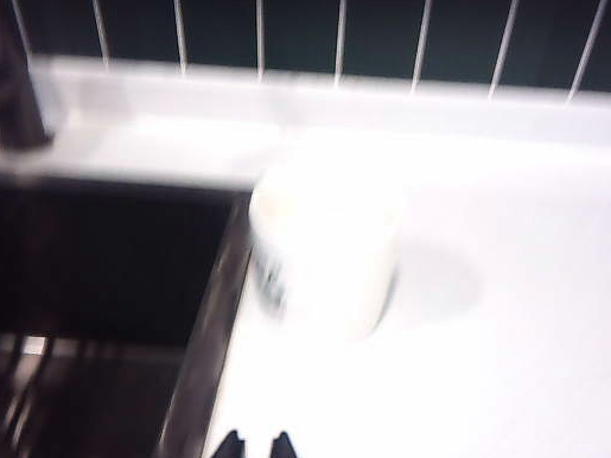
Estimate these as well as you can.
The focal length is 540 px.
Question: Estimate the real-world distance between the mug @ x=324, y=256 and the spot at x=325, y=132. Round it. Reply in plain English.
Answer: The real-world distance between the mug @ x=324, y=256 and the spot at x=325, y=132 is approximately 31cm.

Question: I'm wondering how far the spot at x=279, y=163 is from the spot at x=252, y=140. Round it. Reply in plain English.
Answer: The spot at x=252, y=140 and the spot at x=279, y=163 sit about 5cm from each other.

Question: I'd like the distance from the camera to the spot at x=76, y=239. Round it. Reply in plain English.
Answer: The depth at the spot at x=76, y=239 is 50cm.

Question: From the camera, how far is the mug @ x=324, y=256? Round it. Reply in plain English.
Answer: From where the picture was taken, the mug @ x=324, y=256 is about 28cm away.

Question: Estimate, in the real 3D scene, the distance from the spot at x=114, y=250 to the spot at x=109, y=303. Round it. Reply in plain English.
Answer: distance from the spot at x=114, y=250 to the spot at x=109, y=303 is roughly 7cm

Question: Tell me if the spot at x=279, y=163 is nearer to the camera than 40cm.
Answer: no

